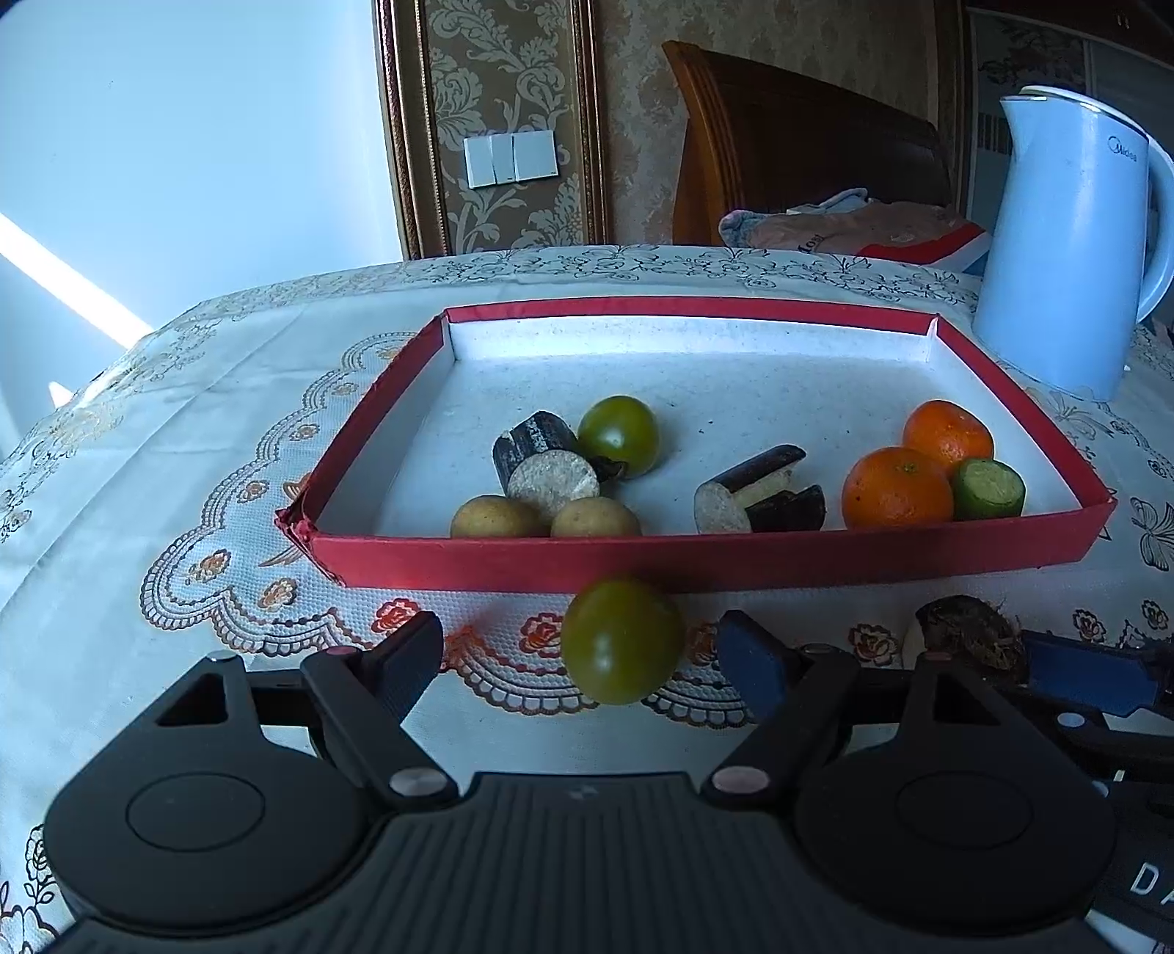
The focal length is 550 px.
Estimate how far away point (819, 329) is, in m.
0.300
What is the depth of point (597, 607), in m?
0.140
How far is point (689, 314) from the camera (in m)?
0.304
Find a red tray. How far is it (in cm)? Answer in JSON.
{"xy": [690, 565], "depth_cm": 16.0}
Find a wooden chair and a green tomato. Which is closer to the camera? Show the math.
Wooden chair: pixel (799, 139), depth ~ 113.1 cm
Green tomato: pixel (618, 434), depth ~ 21.0 cm
Comparison: 21.0 < 113.1
Closer: green tomato
